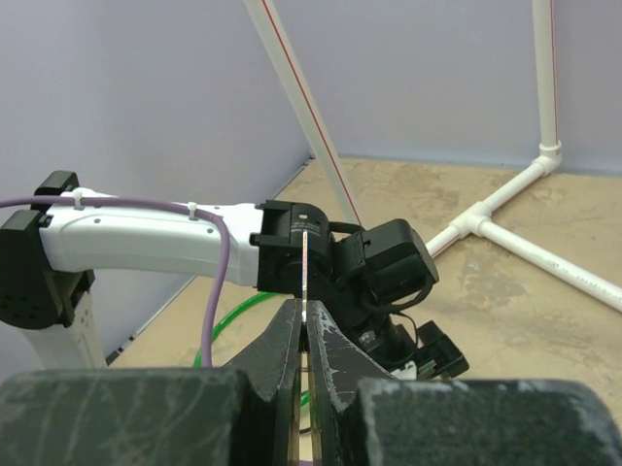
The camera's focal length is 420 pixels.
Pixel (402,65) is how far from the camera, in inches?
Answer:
Roughly 32.0 inches
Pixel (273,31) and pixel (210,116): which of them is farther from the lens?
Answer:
Pixel (210,116)
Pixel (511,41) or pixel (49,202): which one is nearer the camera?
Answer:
Pixel (49,202)
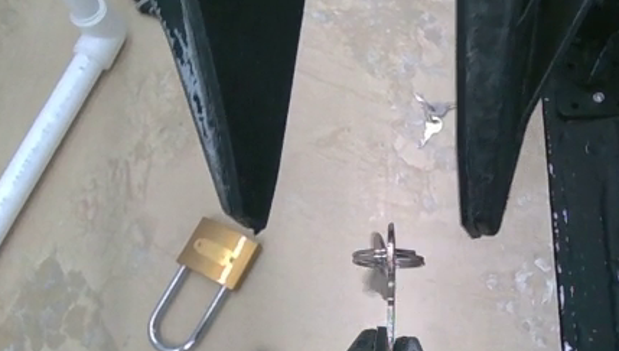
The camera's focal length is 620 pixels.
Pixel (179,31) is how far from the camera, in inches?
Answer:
Roughly 5.0 inches
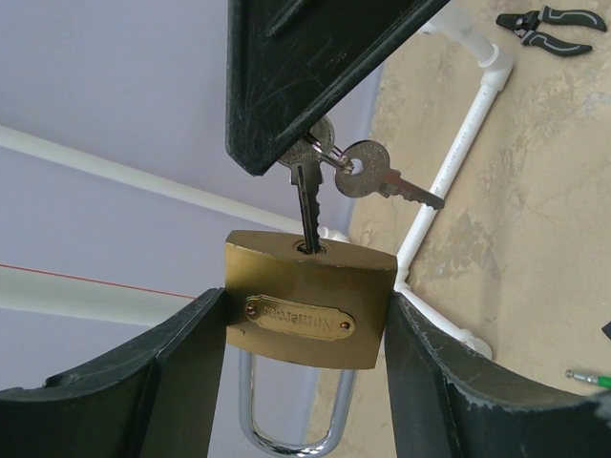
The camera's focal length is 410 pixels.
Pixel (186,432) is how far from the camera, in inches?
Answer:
Roughly 3.8 inches
